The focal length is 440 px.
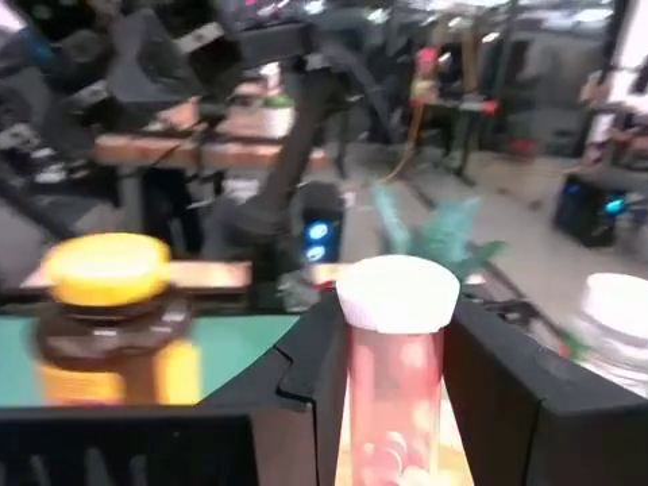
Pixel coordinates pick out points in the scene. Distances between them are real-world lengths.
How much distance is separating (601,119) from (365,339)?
4446mm

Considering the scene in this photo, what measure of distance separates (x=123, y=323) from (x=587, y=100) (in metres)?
4.825

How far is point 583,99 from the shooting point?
4.041m

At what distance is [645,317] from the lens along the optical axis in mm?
241

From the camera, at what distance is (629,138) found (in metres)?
3.106

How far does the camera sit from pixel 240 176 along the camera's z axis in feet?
5.159

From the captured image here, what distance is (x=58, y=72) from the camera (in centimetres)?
30.4

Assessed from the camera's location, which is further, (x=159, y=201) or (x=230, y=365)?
(x=159, y=201)

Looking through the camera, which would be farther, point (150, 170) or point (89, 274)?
point (150, 170)

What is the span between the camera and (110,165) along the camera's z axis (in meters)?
1.565

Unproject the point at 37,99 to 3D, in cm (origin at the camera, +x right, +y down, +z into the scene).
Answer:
(-17.6, -8.9, 28.4)

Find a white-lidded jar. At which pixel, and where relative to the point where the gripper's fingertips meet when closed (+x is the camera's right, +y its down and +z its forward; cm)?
(624, 324), offset (16.0, 3.1, 13.9)

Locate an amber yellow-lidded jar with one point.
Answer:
(115, 324)

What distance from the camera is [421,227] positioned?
51.5 centimetres

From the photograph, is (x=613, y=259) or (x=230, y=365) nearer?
(x=230, y=365)

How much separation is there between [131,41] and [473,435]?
29.7 centimetres

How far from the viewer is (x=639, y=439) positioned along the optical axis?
0.040 metres

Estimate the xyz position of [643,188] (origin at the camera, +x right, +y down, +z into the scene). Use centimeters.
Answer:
(229.3, -39.3, 294.3)

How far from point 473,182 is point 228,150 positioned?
3236 millimetres
